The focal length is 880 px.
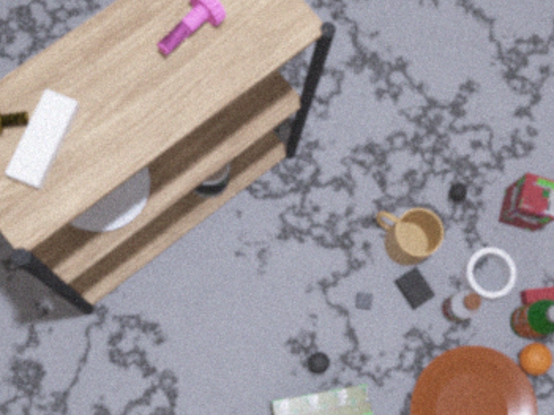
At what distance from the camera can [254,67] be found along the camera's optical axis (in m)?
1.111

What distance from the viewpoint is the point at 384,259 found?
5.404ft

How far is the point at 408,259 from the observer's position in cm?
158.5

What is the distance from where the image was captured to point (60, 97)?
1060 millimetres

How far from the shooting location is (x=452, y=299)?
1.557 metres

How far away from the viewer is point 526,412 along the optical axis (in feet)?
5.205

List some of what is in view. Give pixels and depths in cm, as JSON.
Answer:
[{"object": "bottle", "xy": [460, 306], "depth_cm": 152.7}, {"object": "mug", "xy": [412, 235], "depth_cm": 165.7}, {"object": "bolt", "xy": [2, 120], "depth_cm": 105.1}, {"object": "block", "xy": [43, 139], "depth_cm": 104.7}]

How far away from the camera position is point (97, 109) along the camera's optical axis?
1.084 metres

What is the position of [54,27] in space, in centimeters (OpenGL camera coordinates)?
(-41.4, 33.5, -170.1)

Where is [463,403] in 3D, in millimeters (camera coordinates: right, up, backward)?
(345, -364, -1593)

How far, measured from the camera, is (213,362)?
158.3 centimetres
